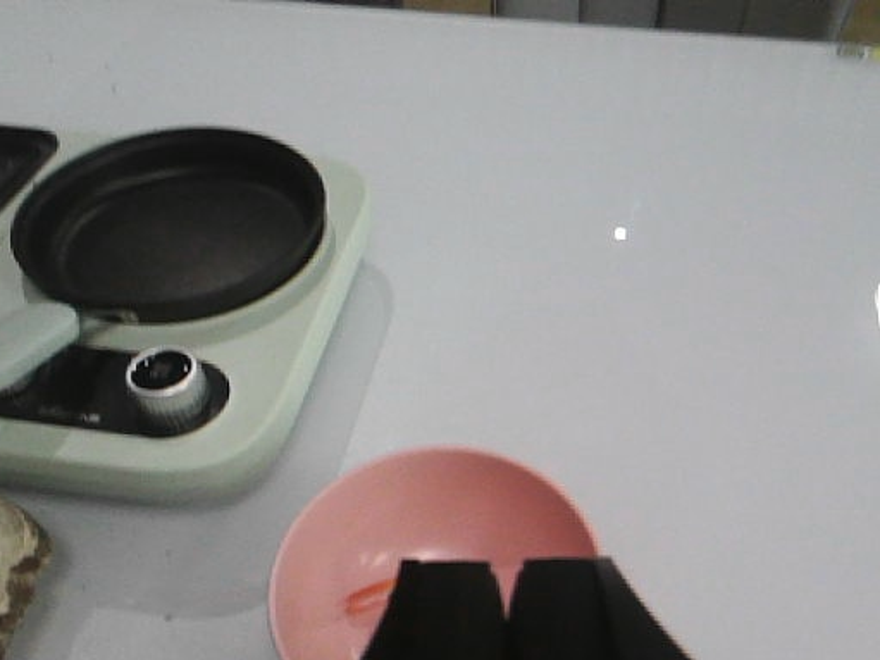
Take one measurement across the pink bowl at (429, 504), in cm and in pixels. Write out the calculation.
Actual span ≈ 12.8 cm
Edge pixels: (273, 627), (540, 476)
Apparent span = √((540 - 273)² + (627 - 476)²) = 307 px
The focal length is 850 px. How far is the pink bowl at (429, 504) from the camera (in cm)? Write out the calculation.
Distance from the camera = focal length × actual span / apparent span = 850 × 12.8 / 307 = 35.4 cm
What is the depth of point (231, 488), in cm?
40.0
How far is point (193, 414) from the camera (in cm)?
39.3
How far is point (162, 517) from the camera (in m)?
0.427
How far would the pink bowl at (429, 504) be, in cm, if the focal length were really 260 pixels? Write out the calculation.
Distance from the camera = focal length × actual span / apparent span = 260 × 12.8 / 307 = 10.8 cm
